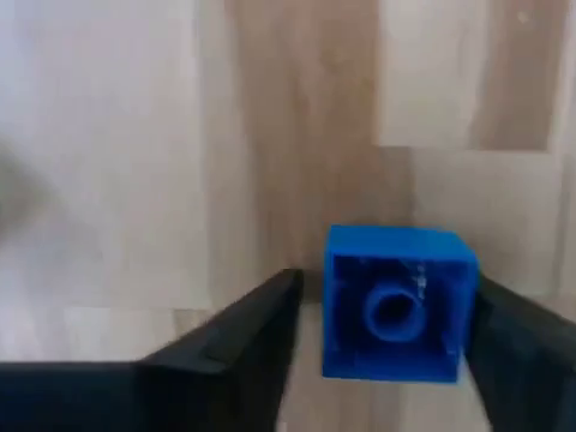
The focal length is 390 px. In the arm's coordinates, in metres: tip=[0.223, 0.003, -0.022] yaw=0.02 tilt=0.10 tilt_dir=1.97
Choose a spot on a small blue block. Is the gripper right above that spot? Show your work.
Small blue block: pixel (401, 270)
Spot straight below the gripper: (379, 287)
Offset right in the picture ≈ 0.003 m
Offset up in the picture ≈ 0.014 m
Picture right, in the arm's axes = (cos(yaw), sin(yaw)) = (cos(0.02), sin(0.02)) = (1.000, 0.020)
Picture up, in the arm's axes = (-sin(yaw), cos(yaw)) = (-0.020, 1.000)
Move = offset right × picture right + offset up × picture up = 0.003 × (1.000, 0.020) + 0.014 × (-0.020, 1.000) = (0.003, 0.014) m
Target = tip + move = (0.223, 0.003) + (0.003, 0.014) = (0.226, 0.017) m
Distance to move = √(0.003² + 0.014²) = 0.014 m
Lined up (within 0.02 m)? 0.014 < 0.02, so yes
